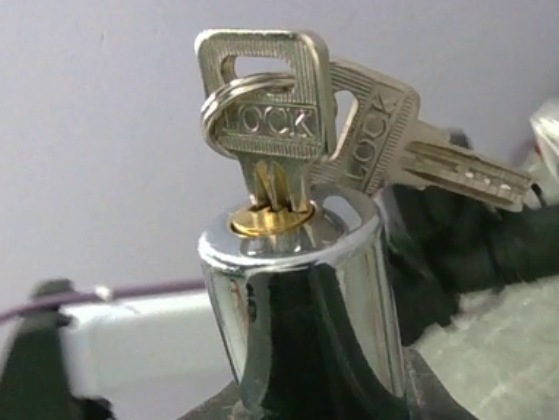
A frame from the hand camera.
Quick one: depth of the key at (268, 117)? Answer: It's 8.2 cm away.
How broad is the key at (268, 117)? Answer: 1.7 cm wide.
